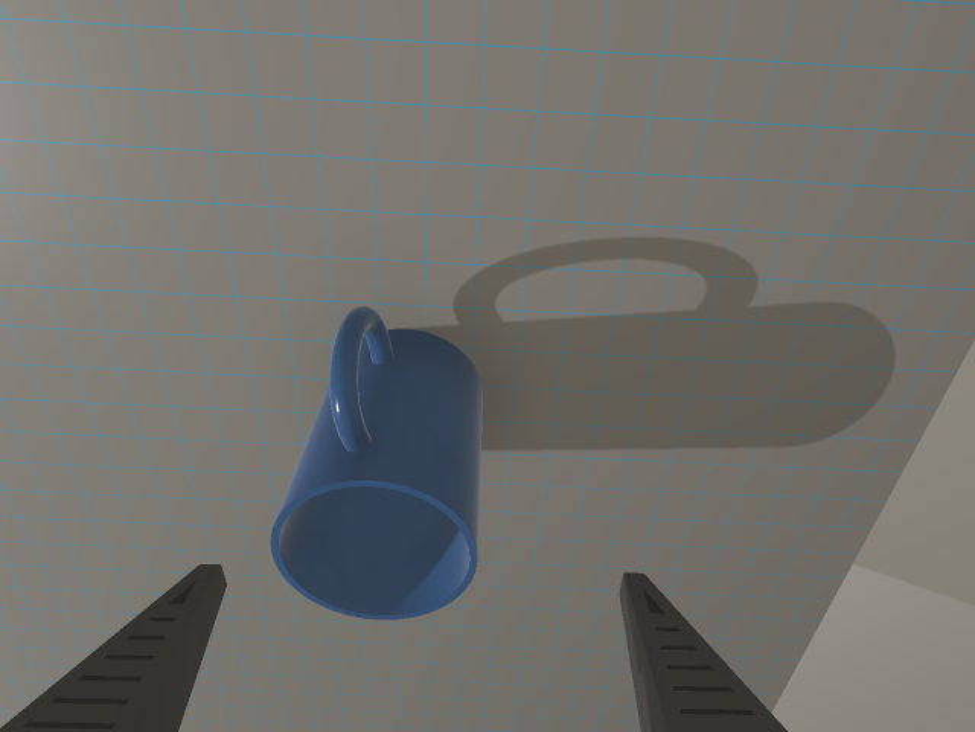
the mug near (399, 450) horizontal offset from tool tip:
Left: 0.019 meters.
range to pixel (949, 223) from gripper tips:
0.280 meters.
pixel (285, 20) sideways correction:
Left: 0.062 meters.
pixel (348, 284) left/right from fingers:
Left: 0.052 meters.
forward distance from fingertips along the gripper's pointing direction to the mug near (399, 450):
0.093 meters.
